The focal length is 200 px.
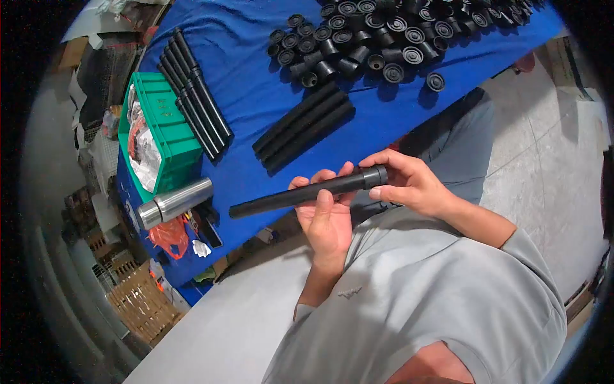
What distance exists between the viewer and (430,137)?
0.414 meters

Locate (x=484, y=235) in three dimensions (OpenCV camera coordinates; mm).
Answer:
(293, 73, 245)

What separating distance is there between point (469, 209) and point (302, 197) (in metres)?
0.262

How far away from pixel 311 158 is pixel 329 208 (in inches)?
6.18

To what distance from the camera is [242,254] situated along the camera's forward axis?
1376mm

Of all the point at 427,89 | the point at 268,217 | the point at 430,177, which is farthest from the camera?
the point at 268,217

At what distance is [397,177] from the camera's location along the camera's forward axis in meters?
0.282

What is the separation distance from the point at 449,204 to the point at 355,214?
10.44 inches

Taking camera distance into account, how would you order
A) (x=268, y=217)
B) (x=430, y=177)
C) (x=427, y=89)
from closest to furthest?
1. (x=430, y=177)
2. (x=427, y=89)
3. (x=268, y=217)

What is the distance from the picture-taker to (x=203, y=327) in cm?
62.1

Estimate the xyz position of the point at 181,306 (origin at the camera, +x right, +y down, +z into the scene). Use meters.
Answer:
(-1.148, 0.942, 1.139)

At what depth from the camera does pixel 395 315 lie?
0.185 metres

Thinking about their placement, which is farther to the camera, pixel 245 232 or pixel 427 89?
pixel 245 232

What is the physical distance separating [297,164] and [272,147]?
6.3 centimetres

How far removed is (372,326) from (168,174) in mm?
542

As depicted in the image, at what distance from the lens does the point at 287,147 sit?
0.390 meters

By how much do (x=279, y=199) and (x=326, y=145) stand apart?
0.486 ft

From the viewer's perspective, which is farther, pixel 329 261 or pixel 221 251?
pixel 221 251

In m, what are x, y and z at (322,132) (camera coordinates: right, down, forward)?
(0.008, -0.118, 0.360)

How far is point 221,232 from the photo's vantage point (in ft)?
1.874

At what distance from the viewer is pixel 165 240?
53.4 centimetres

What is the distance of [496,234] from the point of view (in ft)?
0.788

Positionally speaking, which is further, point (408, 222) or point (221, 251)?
point (221, 251)
